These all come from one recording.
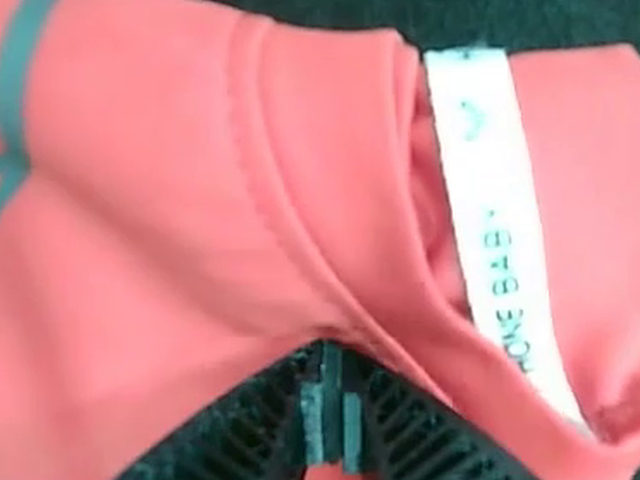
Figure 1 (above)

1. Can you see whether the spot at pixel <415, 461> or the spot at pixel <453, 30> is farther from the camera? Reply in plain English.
In this photo, of the spot at pixel <415, 461> and the spot at pixel <453, 30>, the more distant one is the spot at pixel <453, 30>.
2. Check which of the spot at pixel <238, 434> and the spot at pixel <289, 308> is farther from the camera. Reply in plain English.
Of the spot at pixel <238, 434> and the spot at pixel <289, 308>, the more remote from the camera is the spot at pixel <289, 308>.
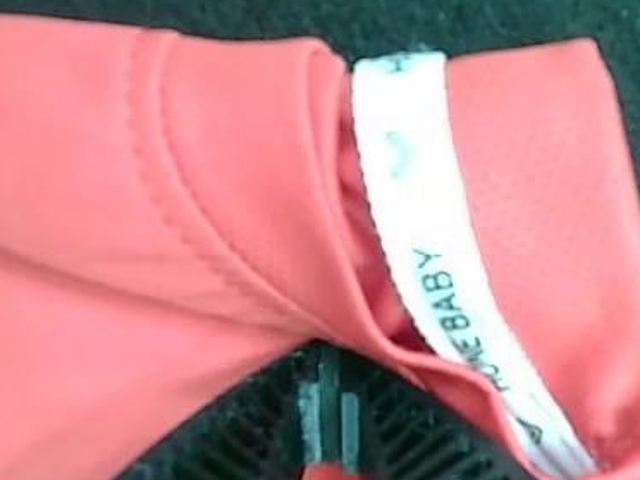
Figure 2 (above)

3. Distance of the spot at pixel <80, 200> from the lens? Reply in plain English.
From the lens, the spot at pixel <80, 200> is about 12 cm away.
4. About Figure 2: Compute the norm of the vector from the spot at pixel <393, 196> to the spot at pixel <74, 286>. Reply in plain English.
The 3D distance between the spot at pixel <393, 196> and the spot at pixel <74, 286> comes to 5 cm.
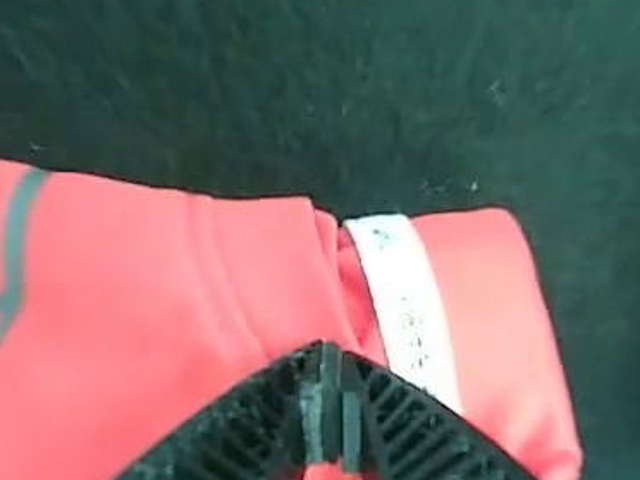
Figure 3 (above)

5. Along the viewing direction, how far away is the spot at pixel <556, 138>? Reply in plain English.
Measured from the camera, the spot at pixel <556, 138> is 15 cm away.
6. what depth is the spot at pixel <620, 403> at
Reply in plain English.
Measured from the camera, the spot at pixel <620, 403> is 16 cm away.
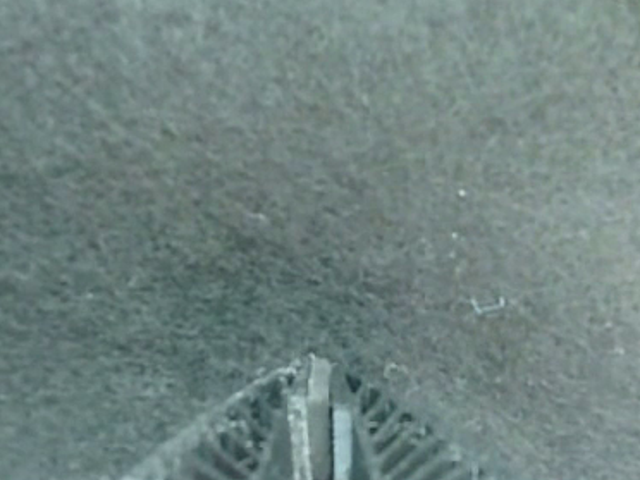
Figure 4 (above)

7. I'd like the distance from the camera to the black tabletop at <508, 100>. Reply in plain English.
Seen from the camera, the black tabletop at <508, 100> lies at a depth of 12 cm.
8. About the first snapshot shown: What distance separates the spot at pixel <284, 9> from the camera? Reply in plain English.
The camera is separated from the spot at pixel <284, 9> by 13 cm.
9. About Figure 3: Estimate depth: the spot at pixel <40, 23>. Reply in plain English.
The camera sees the spot at pixel <40, 23> at a depth of 16 cm.
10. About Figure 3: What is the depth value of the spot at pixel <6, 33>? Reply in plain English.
The spot at pixel <6, 33> is at a depth of 16 cm.
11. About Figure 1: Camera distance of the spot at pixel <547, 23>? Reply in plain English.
Relative to the camera, the spot at pixel <547, 23> sits at a depth of 13 cm.
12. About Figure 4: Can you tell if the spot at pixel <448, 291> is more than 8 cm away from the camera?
yes
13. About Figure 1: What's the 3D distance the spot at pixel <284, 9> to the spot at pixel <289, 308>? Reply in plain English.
Straight-line distance, the spot at pixel <284, 9> to the spot at pixel <289, 308>: 5 cm.
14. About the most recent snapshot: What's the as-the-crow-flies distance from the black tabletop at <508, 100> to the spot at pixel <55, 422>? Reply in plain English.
The distance from the black tabletop at <508, 100> to the spot at pixel <55, 422> is 9 cm.
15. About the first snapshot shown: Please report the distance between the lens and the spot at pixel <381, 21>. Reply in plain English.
The camera depth at the spot at pixel <381, 21> is 13 cm.
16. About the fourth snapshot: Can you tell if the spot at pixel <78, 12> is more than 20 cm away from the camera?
no
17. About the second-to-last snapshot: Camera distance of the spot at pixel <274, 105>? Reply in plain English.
The distance from the camera to the spot at pixel <274, 105> is 15 cm.
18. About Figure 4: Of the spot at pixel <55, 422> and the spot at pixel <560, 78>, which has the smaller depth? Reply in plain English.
Between the spot at pixel <560, 78> and the spot at pixel <55, 422>, the nearer to the camera turns out to be the spot at pixel <560, 78>.
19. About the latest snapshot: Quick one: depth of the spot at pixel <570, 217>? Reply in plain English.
The depth of the spot at pixel <570, 217> is 12 cm.
